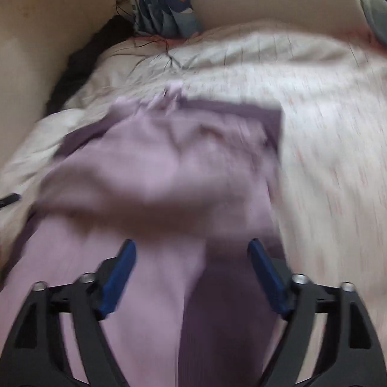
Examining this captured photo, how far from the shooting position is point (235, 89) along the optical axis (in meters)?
0.324

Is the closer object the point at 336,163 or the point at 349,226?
the point at 349,226

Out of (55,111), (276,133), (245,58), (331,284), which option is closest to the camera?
(331,284)

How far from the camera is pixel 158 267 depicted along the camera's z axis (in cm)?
18.1

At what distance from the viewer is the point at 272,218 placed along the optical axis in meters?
0.168

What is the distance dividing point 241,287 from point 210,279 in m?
0.030

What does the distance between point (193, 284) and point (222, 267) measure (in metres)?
0.032

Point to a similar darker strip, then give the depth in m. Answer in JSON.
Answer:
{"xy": [210, 327], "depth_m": 0.134}

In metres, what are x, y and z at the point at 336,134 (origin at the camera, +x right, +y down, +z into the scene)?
(0.195, -0.080, 0.186)

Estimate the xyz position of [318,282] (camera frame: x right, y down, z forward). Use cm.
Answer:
(10.7, 7.5, 11.8)

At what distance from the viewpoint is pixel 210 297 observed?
15.0cm

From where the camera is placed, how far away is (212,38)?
534mm

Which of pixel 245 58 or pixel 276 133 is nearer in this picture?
pixel 276 133

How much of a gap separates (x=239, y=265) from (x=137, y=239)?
116mm

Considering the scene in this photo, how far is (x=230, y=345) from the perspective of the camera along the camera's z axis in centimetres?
11.8

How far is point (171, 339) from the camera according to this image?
0.136 meters

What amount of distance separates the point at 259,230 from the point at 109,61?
3.015ft

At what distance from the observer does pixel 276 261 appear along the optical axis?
8.6 cm
